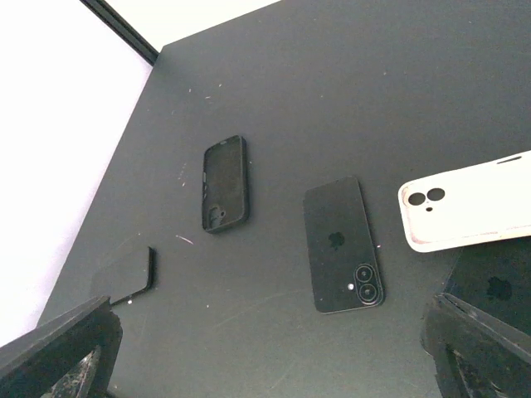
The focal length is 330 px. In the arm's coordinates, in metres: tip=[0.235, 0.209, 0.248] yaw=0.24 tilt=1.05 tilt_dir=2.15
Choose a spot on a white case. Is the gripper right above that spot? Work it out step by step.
White case: pixel (469, 204)
Going straight down, the gripper lands at: (412, 356)
Gap right in the image: about 0.075 m
Gap up in the image: about 0.123 m
Image right, in the arm's axes = (cos(yaw), sin(yaw)) = (cos(0.24), sin(0.24)) = (0.971, 0.238)
Image up, in the arm's axes = (-sin(yaw), cos(yaw)) = (-0.238, 0.971)
Move = gap right * image right + gap up * image up = 0.075 * (0.971, 0.238) + 0.123 * (-0.238, 0.971) = (0.044, 0.137) m
Goal = tip + move = (0.235, 0.209) + (0.044, 0.137) = (0.279, 0.346) m
Distance to move = sqrt(0.044^2 + 0.137^2) = 0.144 m
Lined up (within 0.02 m)? 0.144 >= 0.02, so no
